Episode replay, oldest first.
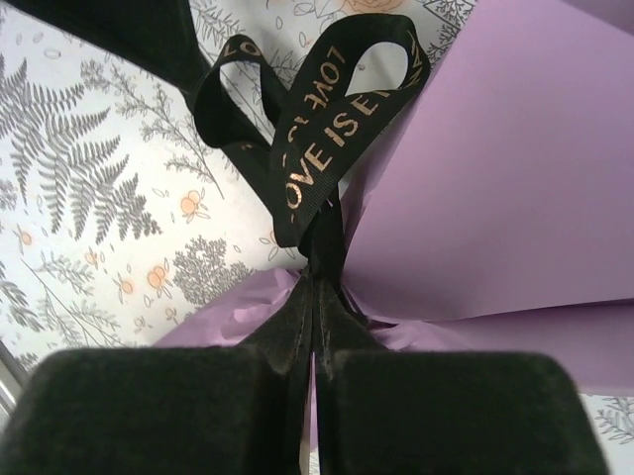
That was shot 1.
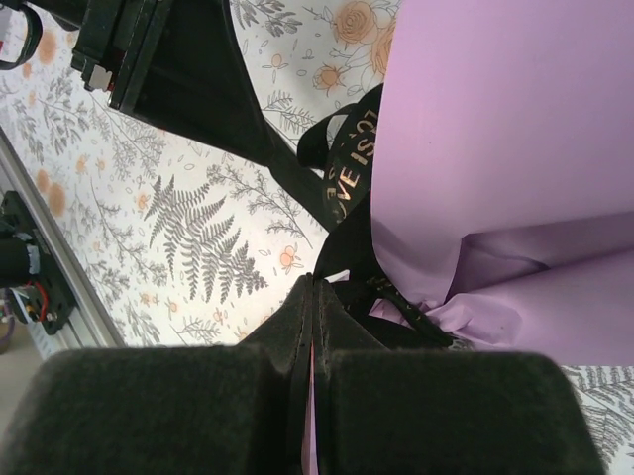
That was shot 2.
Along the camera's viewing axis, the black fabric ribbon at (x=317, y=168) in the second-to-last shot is 6 in out.
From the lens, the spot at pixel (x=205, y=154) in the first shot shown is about 9 in away.
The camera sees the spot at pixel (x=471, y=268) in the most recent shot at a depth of 8 in.
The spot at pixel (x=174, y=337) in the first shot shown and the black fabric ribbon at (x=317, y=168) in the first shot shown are 5 in apart.
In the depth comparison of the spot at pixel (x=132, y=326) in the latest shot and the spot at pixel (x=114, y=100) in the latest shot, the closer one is the spot at pixel (x=114, y=100) in the latest shot.
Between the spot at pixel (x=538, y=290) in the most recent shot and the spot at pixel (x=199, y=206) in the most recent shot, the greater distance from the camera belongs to the spot at pixel (x=199, y=206) in the most recent shot.
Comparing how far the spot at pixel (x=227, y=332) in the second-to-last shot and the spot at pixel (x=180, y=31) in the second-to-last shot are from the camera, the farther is the spot at pixel (x=227, y=332) in the second-to-last shot.
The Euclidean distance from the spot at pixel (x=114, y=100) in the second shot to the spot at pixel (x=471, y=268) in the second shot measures 8 in.
